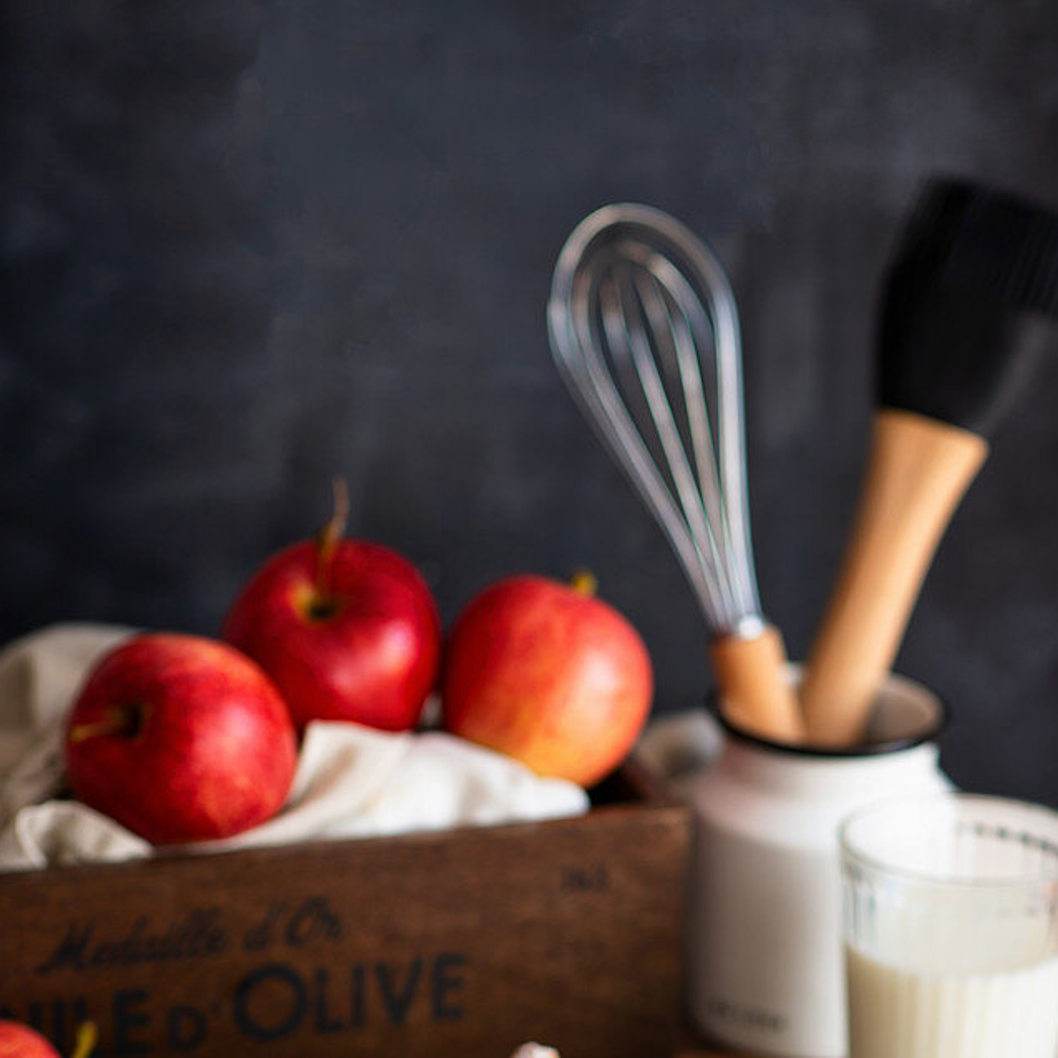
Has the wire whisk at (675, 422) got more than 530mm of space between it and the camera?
Yes.
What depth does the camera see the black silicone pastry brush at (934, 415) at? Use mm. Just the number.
909
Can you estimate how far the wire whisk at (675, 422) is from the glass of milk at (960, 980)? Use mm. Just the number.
308
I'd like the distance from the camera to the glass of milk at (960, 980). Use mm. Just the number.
845
